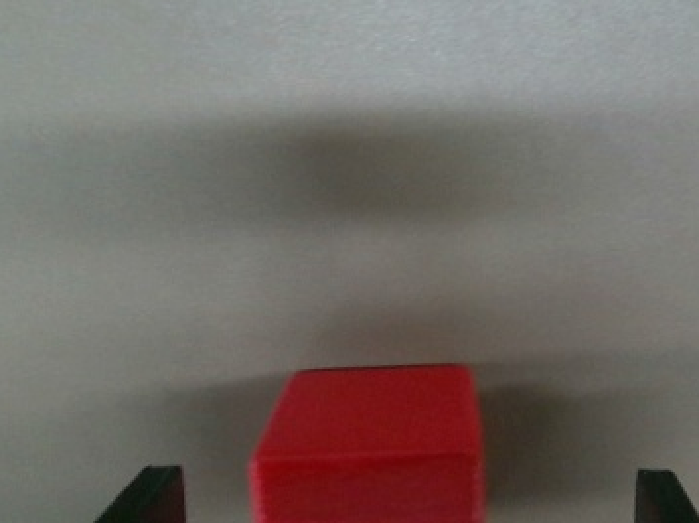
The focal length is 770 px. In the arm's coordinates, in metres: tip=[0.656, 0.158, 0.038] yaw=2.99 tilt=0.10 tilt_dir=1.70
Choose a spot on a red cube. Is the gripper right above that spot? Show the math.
Red cube: at (368, 460)
Spot straight below the gripper: (412, 487)
Offset right in the image ≈ -0.009 m
Offset up in the image ≈ 0.007 m
Image right, in the arm's axes = (cos(yaw), sin(yaw)) = (cos(2.99), sin(2.99)) = (-0.989, 0.151)
Image up, in the arm's axes = (-sin(yaw), cos(yaw)) = (-0.151, -0.989)
Move = offset right × image right + offset up × image up = -0.009 × (-0.989, 0.151) + 0.007 × (-0.151, -0.989) = (0.008, -0.008) m
Goal = tip + move = (0.656, 0.158) + (0.008, -0.008) = (0.664, 0.150) m
Distance to move = √(0.008² + (-0.008)²) = 0.011 m
Lined up (within 0.02 m)? 0.011 < 0.02, so yes
